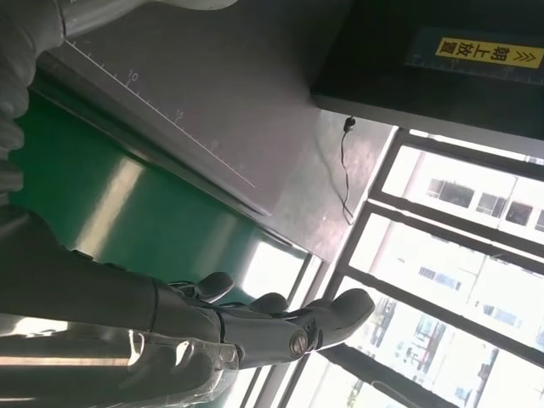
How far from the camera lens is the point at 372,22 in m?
0.373

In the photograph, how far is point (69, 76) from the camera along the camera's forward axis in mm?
192

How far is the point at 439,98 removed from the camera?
320 mm

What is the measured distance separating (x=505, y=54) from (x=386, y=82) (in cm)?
9.8

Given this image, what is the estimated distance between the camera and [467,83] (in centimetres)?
31.3

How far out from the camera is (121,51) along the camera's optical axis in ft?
0.681

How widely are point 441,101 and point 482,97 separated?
3.1 cm

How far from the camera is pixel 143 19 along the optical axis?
0.695 feet

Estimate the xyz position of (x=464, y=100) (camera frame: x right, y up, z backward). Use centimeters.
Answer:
(16.4, 8.8, -31.0)

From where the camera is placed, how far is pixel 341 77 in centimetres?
37.3

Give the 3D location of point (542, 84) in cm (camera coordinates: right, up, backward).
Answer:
(21.4, 9.4, -28.6)

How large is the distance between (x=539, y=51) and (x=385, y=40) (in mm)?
130

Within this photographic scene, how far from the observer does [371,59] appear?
1.188ft

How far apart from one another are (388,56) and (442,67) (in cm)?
5.2

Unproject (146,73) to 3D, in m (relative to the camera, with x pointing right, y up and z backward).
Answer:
(-0.077, 0.080, -0.225)

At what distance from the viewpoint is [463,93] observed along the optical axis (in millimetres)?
312
